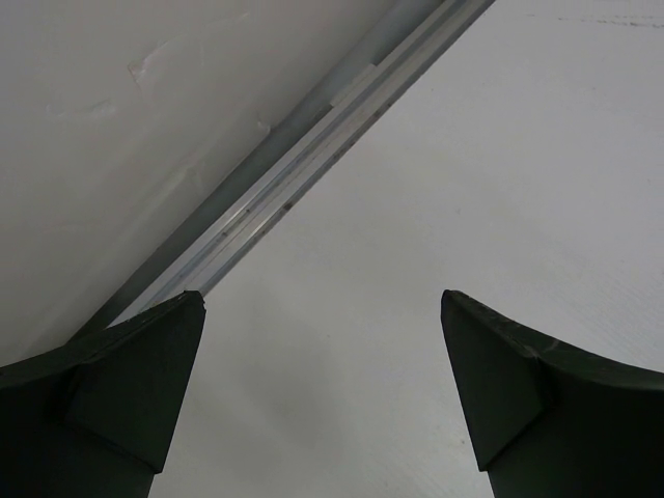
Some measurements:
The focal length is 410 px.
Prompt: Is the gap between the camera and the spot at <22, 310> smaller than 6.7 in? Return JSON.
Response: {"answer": false}

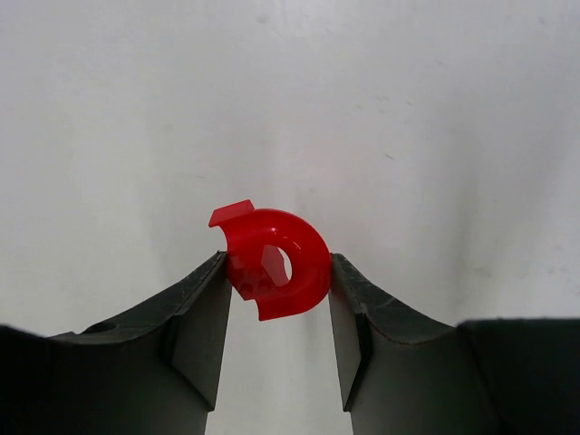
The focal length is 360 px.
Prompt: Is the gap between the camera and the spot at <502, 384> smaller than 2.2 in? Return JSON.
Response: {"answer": true}

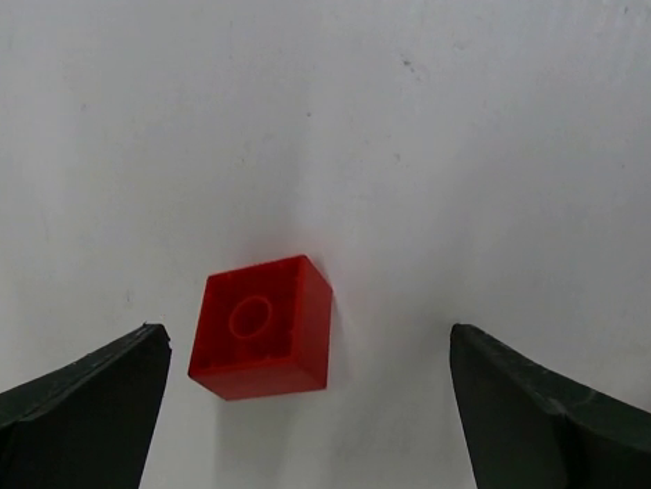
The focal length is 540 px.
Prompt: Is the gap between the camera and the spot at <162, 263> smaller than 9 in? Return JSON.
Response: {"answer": true}

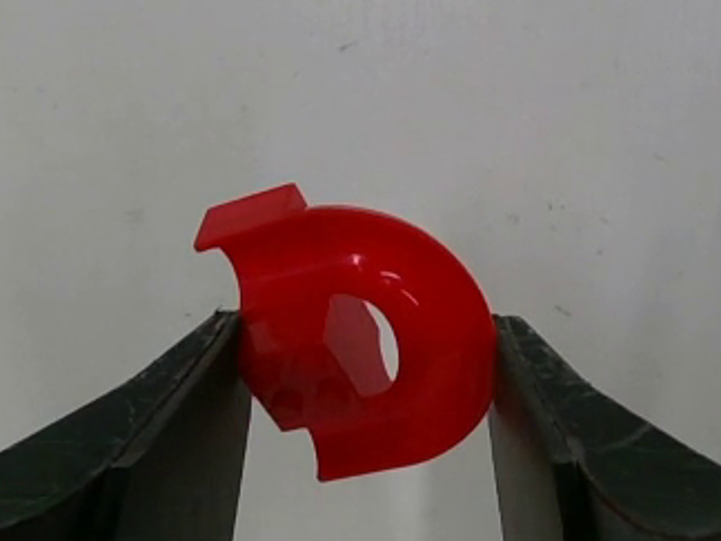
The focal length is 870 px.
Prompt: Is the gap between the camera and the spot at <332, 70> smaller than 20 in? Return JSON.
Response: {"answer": true}

